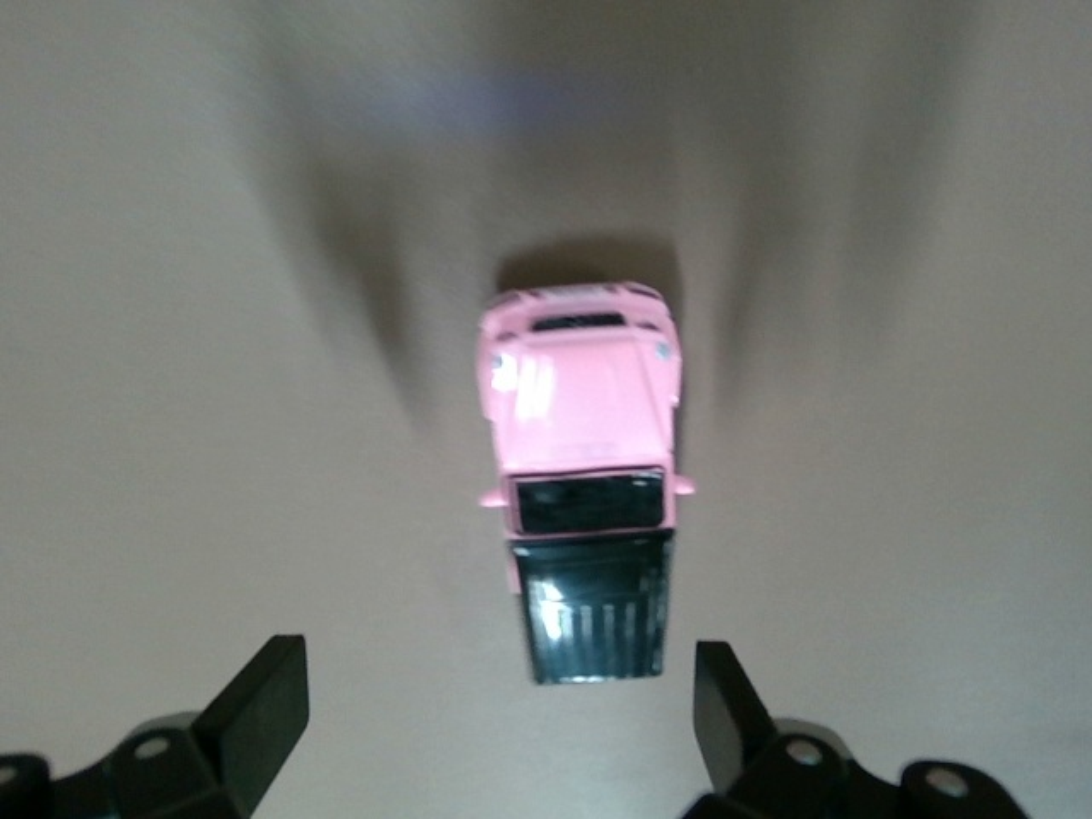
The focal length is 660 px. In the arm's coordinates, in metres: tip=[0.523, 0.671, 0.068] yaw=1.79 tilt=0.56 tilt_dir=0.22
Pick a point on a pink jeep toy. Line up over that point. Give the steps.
Pink jeep toy: at (577, 362)
Going straight down, the gripper lands at: (509, 591)
Error right in the image ≈ 0.017 m
Error up in the image ≈ 0.065 m
Image right, in the arm's axes = (cos(yaw), sin(yaw)) = (cos(1.79), sin(1.79)) = (-0.217, 0.976)
Image up, in the arm's axes = (-sin(yaw), cos(yaw)) = (-0.976, -0.217)
Move = error right × image right + error up × image up = 0.017 × (-0.217, 0.976) + 0.065 × (-0.976, -0.217) = (-0.067, 0.002) m
Goal = tip + move = (0.523, 0.671) + (-0.067, 0.002) = (0.456, 0.673) m
Length of the move = √((-0.067)² + 0.002²) = 0.067 m
Lined up to begin with (within 0.02 m)? 0.067 ≥ 0.02, so no
